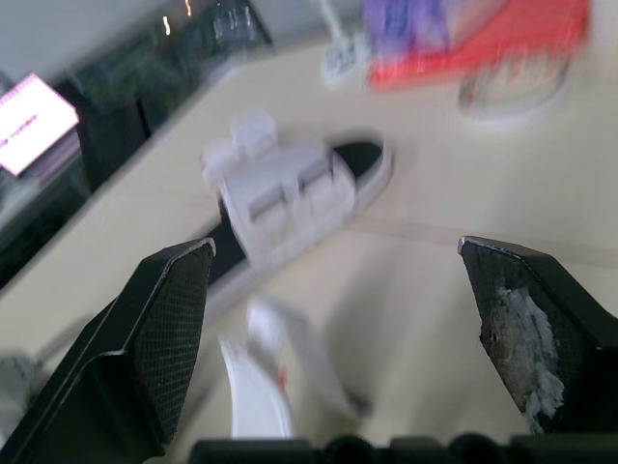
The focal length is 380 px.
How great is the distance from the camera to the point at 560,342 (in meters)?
0.063

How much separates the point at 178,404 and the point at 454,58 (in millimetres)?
474

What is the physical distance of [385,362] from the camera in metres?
0.230

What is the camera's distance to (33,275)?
0.633 meters

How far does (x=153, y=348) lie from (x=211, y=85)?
969mm

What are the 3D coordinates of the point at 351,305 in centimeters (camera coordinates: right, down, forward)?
(3.0, 5.2, 27.4)

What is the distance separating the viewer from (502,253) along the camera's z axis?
81 mm

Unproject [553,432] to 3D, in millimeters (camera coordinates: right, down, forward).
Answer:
(43, 35, 66)

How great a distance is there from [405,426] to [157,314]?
17.8 centimetres

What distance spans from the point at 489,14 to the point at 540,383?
500 millimetres

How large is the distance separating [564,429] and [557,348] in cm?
1.4

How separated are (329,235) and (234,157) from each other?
16.6cm

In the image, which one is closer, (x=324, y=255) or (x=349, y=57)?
(x=324, y=255)

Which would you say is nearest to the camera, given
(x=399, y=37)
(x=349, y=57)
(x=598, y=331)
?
(x=598, y=331)

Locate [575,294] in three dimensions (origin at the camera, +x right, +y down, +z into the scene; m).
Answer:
(0.046, 0.011, 0.065)

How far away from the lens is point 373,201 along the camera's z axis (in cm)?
34.0

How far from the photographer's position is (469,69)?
0.417 metres

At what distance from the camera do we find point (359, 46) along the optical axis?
0.577m

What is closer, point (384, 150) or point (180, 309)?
point (180, 309)

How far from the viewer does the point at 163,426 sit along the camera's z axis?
6.7 centimetres

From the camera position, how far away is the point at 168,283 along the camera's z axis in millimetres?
71

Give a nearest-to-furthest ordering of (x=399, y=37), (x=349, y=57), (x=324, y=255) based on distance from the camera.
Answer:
(x=324, y=255)
(x=399, y=37)
(x=349, y=57)

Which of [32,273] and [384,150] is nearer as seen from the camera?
[384,150]
